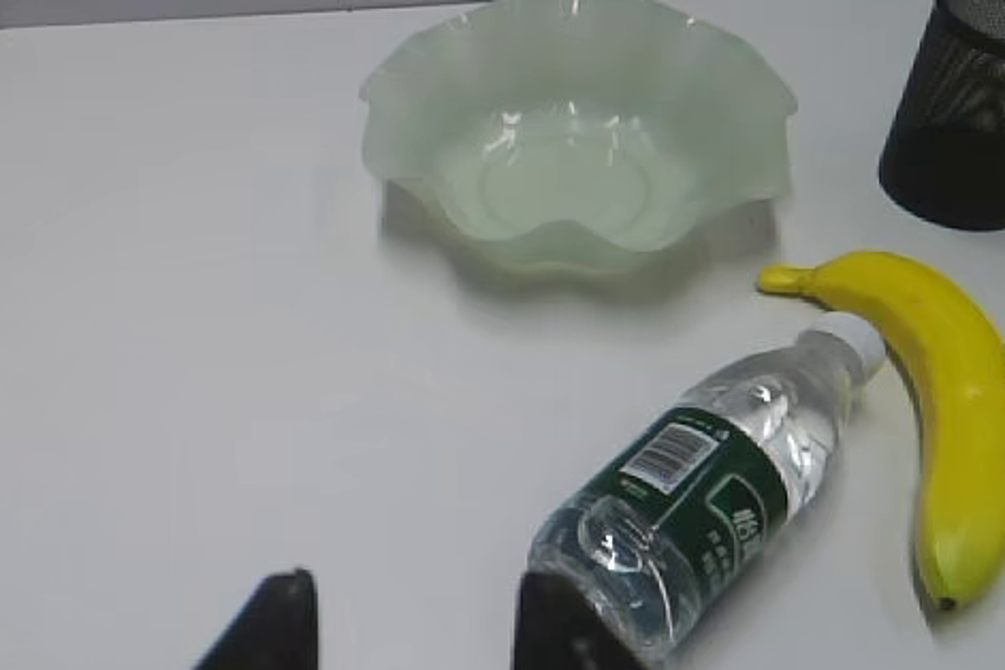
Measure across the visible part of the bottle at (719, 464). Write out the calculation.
Physical size ≈ 5.6 cm
Edge pixels: (663, 413), (783, 522)
Apparent size = √((783 - 663)² + (522 - 413)²) = 162 px
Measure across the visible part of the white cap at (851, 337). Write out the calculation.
Physical size ≈ 3.0 cm
Edge pixels: (827, 314), (880, 364)
Apparent size = √((880 - 827)² + (364 - 314)²) = 73 px
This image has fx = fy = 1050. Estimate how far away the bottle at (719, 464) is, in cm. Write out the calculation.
Distance = focal length × physical size / apparent size = 1050 × 5.6 / 162 = 36.3 cm
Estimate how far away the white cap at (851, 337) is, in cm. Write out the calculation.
Distance = focal length × physical size / apparent size = 1050 × 3.0 / 73 = 43.2 cm
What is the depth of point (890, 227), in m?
0.527
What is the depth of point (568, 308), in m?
0.500
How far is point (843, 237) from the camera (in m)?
0.523
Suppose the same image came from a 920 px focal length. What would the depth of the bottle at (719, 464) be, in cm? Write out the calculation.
Distance = focal length × physical size / apparent size = 920 × 5.6 / 162 = 31.8 cm
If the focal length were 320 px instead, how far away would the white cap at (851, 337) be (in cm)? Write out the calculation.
Distance = focal length × physical size / apparent size = 320 × 3.0 / 73 = 13.2 cm
